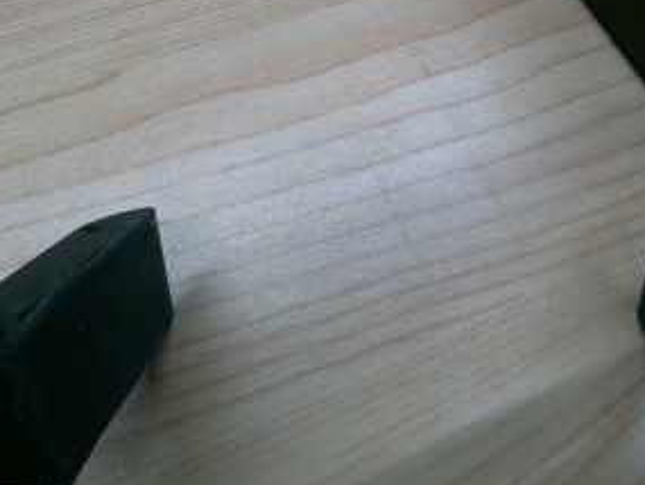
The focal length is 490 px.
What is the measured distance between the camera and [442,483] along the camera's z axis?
3.28 inches

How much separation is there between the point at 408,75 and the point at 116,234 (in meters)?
0.076

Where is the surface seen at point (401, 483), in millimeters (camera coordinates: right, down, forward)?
(14, 42, 84)

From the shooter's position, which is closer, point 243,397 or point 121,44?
point 243,397

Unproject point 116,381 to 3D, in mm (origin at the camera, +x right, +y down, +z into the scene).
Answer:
(-30, 20, 74)

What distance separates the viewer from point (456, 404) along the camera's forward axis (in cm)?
8.8

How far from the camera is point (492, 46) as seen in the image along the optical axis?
11.8 centimetres

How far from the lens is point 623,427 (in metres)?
0.084

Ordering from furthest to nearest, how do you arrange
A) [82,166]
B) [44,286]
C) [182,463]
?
[82,166]
[182,463]
[44,286]

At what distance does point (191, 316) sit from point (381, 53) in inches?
2.98

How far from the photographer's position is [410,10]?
12.4cm

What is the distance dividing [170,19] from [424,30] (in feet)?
0.212

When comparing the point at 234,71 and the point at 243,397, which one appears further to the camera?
the point at 234,71

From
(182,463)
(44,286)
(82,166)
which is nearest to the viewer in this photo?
(44,286)

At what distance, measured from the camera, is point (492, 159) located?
106 millimetres

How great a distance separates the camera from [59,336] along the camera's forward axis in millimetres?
63

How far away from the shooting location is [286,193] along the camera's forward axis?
10.7 centimetres

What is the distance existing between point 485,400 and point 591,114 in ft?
0.232

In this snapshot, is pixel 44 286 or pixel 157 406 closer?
pixel 44 286

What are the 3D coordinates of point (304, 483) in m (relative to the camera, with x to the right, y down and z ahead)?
(-0.003, 0.042, 0.085)

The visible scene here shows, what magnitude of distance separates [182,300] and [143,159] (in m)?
0.035

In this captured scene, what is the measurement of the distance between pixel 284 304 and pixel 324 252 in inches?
0.53

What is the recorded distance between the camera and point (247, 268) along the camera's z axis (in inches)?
3.99
